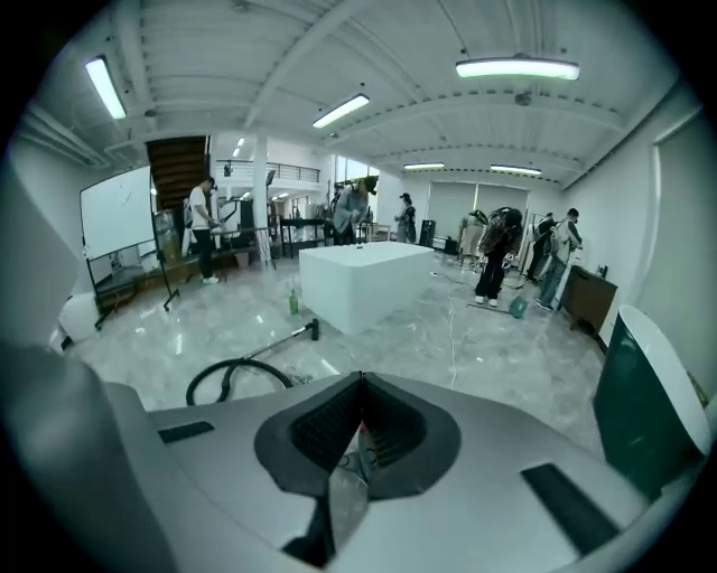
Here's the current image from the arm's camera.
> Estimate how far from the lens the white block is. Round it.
1.2 meters or so.
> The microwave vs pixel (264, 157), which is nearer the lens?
I can't answer that: there isn't a microwave in the photo.
